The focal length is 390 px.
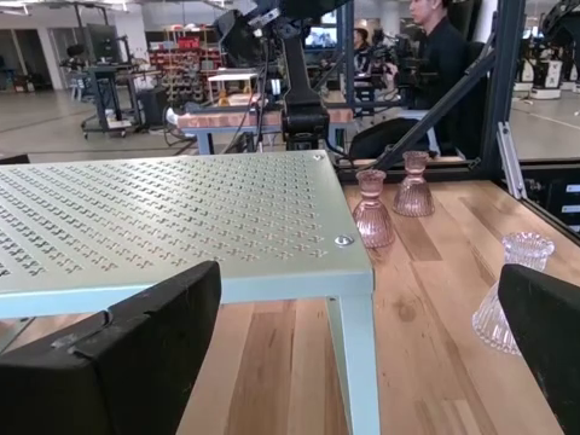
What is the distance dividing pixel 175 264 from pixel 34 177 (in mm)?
234

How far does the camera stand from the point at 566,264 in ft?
1.432

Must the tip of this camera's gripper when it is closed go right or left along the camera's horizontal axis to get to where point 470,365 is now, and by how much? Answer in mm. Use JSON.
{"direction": "right", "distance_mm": 128}

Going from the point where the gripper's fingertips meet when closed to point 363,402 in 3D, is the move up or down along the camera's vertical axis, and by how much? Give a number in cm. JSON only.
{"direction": "down", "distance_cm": 6.2}

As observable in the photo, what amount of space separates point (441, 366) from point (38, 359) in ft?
1.036

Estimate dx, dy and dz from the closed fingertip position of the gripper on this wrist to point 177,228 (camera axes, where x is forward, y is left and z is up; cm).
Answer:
(12.1, 8.4, 1.4)

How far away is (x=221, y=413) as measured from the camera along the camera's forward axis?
29.2 cm

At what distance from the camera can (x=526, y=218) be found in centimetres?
56.5

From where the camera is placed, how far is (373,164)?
770 mm

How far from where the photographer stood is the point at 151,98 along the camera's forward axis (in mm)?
4040

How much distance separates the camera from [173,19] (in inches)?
154.51

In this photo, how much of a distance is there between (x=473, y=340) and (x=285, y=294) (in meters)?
0.252

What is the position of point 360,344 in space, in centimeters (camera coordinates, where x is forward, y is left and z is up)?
(16.3, -3.0, -5.4)

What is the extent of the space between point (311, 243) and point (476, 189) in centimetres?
61.5

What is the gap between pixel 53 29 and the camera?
414.8 centimetres

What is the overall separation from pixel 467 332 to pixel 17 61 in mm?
5082

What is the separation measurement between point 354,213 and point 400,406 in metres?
0.301

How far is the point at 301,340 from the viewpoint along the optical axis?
1.179 ft

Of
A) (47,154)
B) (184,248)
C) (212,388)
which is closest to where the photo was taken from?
(184,248)

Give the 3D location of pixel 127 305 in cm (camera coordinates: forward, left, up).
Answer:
(8.1, 3.2, -1.8)

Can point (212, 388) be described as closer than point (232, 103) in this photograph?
Yes

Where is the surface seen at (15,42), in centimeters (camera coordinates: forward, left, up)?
(409.2, 267.4, 170.9)

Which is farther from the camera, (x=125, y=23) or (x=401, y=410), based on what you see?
(x=125, y=23)

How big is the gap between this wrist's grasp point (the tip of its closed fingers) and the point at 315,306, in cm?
30.5

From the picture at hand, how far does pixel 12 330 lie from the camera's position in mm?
413

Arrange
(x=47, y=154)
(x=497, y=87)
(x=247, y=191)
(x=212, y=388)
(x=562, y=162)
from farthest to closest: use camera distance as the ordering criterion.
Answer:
(x=47, y=154), (x=562, y=162), (x=497, y=87), (x=212, y=388), (x=247, y=191)

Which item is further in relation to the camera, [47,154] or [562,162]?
[47,154]
